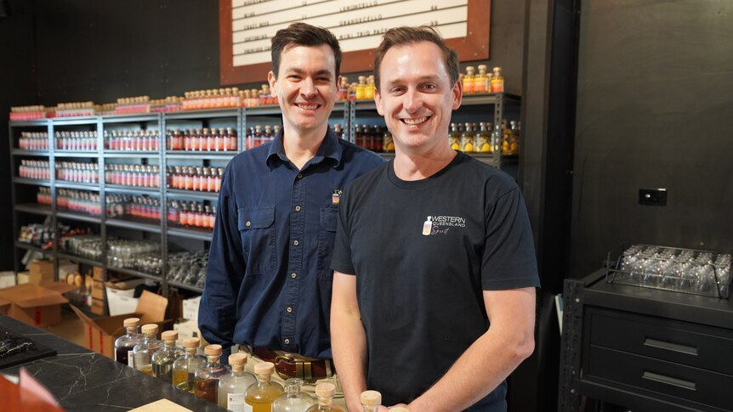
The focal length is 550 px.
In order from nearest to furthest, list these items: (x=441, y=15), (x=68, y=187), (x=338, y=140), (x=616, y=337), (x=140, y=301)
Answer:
(x=338, y=140), (x=616, y=337), (x=441, y=15), (x=140, y=301), (x=68, y=187)

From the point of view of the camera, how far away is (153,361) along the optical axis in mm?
1434

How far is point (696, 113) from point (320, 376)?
2430 millimetres

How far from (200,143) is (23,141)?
341 centimetres

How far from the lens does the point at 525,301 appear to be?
1303 millimetres

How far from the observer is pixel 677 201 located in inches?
116

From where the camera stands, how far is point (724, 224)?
9.29 ft

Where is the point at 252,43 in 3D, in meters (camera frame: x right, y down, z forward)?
(-1.01, -1.44, 4.84)

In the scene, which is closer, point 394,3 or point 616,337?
point 616,337

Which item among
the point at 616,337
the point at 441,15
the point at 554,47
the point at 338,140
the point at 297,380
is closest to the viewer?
the point at 297,380

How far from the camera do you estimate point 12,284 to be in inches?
263

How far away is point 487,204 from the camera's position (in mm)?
1342

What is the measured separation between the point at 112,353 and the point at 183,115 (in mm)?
2022

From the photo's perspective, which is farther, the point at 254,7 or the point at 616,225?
the point at 254,7

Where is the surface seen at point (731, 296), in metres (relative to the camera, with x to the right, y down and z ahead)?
(1.54, 0.38, 2.31)

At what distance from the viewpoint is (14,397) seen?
3.06 ft

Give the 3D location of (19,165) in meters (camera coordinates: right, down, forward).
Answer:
(-4.58, -0.54, 7.19)

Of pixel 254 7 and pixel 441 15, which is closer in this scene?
pixel 441 15

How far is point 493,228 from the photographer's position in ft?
4.33

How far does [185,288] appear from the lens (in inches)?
188

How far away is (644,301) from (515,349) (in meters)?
1.27

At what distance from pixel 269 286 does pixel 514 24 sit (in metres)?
2.47

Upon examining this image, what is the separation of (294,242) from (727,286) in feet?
5.93
